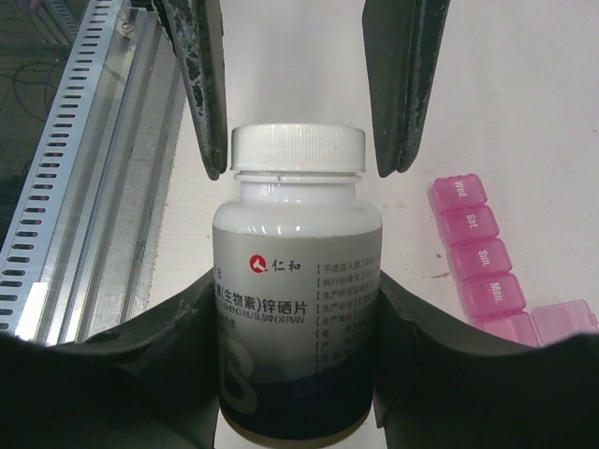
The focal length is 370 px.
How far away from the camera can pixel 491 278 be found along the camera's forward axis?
0.271m

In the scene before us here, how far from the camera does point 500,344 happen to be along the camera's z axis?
0.068 metres

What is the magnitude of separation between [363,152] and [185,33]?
5.5cm

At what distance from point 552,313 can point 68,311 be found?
36.3 cm

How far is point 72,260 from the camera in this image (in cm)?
29.4

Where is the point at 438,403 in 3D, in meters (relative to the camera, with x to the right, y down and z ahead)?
(0.024, 0.031, 0.064)

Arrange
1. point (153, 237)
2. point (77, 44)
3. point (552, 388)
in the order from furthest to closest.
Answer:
point (77, 44) > point (153, 237) > point (552, 388)

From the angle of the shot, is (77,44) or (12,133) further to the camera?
(77,44)

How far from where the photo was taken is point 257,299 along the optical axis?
0.092m

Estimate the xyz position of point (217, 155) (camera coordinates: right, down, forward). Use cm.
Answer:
(-2.3, -1.9, 9.9)

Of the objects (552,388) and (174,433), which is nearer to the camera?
(552,388)

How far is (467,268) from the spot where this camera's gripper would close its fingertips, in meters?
0.179

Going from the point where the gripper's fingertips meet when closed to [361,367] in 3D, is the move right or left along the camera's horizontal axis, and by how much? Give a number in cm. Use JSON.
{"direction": "right", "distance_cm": 1.9}

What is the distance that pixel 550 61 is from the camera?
0.377 m

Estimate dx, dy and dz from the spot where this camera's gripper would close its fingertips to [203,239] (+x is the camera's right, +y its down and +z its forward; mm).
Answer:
(-79, -7, 151)

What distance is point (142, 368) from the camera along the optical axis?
6.3cm

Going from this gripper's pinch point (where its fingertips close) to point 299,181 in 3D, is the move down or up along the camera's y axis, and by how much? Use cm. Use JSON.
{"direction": "up", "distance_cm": 2.9}

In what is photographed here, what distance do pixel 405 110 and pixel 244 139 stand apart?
4.3cm

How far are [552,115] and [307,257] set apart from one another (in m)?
0.378

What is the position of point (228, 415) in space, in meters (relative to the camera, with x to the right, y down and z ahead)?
(-0.021, 0.055, 0.105)

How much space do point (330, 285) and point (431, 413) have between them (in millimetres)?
36

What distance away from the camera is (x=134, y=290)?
0.940 ft

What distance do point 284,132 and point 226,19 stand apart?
14.37 inches

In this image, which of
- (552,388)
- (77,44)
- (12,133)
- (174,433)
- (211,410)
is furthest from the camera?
(77,44)

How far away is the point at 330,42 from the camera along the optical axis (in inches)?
14.88

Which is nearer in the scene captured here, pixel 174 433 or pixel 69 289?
pixel 174 433

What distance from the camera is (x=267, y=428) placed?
9.7cm
